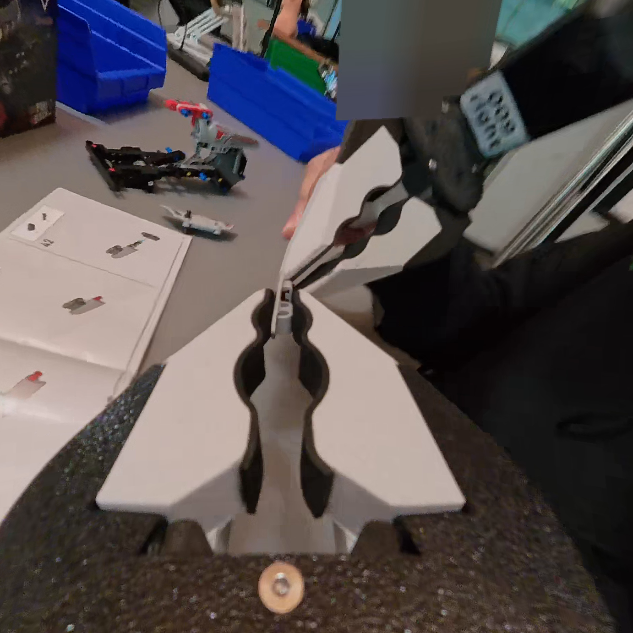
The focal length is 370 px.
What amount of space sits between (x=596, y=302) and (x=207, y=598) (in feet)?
1.077

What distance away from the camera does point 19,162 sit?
331 millimetres

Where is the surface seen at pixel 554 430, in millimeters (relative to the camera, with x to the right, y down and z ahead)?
(150, 75, 249)

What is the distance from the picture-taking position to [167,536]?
0.185 feet

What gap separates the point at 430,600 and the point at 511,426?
25.3 cm

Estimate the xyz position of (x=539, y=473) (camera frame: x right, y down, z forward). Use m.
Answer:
(0.137, 0.099, 0.239)

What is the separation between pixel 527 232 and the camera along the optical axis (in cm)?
378.5

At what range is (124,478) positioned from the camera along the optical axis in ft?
0.208

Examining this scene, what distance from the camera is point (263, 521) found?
19.9 centimetres

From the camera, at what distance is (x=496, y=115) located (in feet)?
0.714

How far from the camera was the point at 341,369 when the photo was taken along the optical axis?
96mm

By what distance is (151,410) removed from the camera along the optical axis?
0.257 ft

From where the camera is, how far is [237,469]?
0.067 metres

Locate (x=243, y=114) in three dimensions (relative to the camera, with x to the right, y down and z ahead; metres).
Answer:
(-0.162, -0.425, 0.797)

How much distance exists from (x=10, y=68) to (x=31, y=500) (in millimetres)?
437

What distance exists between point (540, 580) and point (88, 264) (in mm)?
317
